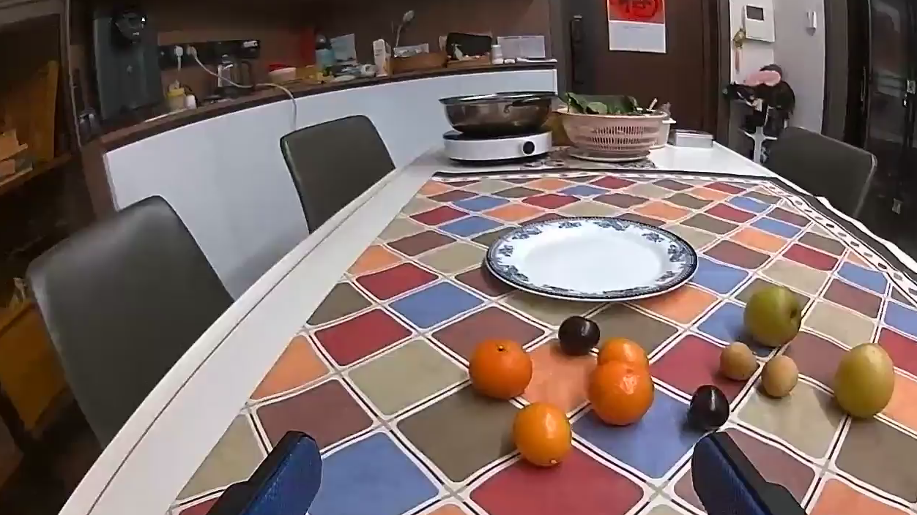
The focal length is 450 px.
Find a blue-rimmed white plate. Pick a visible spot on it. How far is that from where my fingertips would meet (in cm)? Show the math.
Where the fingertips would meet: at (505, 425), depth ≈ 13.1 cm
Blue-rimmed white plate: at (570, 257), depth ≈ 47.3 cm
Forward = object depth − fingertip depth = 47.3 − 13.1 = 34.2 cm
Right of the fingertips ≈ 6.8 cm
Down from the fingertips ≈ -8.8 cm
Straight-line distance = √(forward² + right² + down²) = √(34.2² + 6.8² + (-8.8)²) = 36.0 cm
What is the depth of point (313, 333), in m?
0.371
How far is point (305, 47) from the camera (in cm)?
193.0
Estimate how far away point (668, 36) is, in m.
2.080
